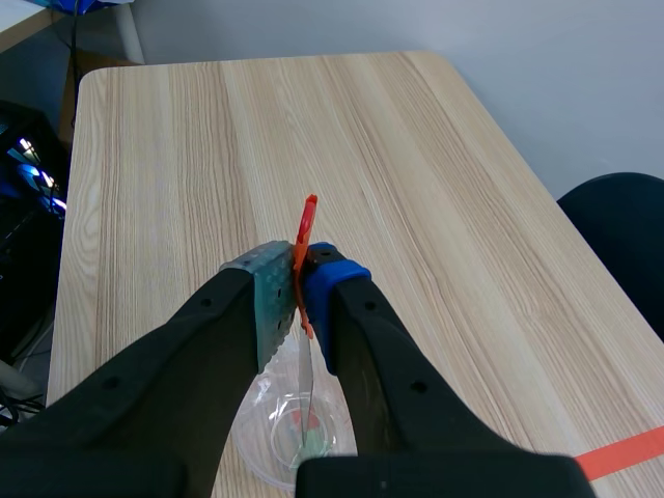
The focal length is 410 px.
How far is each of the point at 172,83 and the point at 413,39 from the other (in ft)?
1.389

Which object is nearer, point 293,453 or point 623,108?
point 293,453

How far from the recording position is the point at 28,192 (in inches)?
43.59

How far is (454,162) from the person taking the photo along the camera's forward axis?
0.568 m

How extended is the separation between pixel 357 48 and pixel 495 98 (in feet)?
0.899

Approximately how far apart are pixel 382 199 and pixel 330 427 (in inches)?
10.94

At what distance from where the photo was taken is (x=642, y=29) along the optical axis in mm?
606

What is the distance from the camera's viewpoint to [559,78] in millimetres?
690

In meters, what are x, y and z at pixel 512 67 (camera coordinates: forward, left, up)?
(0.706, -0.305, 0.314)

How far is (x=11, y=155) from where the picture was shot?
100.4cm

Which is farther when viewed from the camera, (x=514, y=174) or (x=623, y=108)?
(x=623, y=108)

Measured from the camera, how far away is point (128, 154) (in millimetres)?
514

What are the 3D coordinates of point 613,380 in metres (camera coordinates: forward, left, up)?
(0.402, -0.276, -0.134)

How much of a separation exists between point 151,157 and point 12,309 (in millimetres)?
792

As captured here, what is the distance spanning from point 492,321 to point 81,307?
1.361 ft

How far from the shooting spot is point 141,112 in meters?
0.561

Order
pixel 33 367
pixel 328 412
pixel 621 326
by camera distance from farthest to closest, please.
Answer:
1. pixel 33 367
2. pixel 621 326
3. pixel 328 412

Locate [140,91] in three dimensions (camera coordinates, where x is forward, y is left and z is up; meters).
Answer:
(0.586, 0.288, 0.226)

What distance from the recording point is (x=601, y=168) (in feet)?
2.543

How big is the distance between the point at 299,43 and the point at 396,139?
0.352 meters

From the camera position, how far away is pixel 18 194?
1084 millimetres

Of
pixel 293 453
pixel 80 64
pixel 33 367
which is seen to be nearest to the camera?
pixel 293 453

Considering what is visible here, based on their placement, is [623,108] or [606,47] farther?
[623,108]
